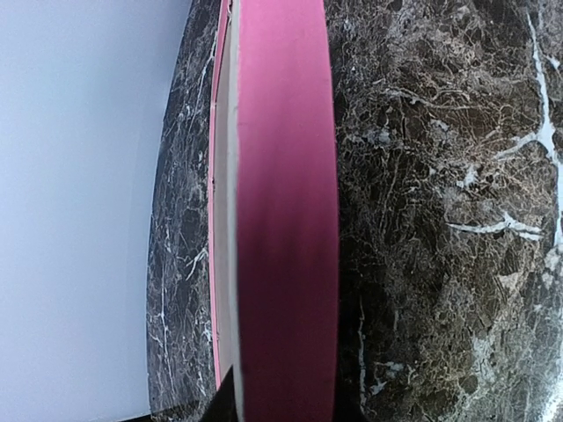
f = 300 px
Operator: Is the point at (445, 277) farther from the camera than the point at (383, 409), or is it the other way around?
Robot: point at (445, 277)
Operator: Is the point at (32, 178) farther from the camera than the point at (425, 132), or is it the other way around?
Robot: point at (32, 178)
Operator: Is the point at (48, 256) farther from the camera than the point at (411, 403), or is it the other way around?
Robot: point at (48, 256)
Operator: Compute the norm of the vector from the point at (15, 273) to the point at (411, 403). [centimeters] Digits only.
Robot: 63.4
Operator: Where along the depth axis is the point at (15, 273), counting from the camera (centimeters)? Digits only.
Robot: 41.0
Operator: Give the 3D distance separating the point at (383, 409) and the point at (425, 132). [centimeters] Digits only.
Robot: 20.7
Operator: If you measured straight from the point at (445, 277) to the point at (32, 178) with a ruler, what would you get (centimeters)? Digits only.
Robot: 61.2
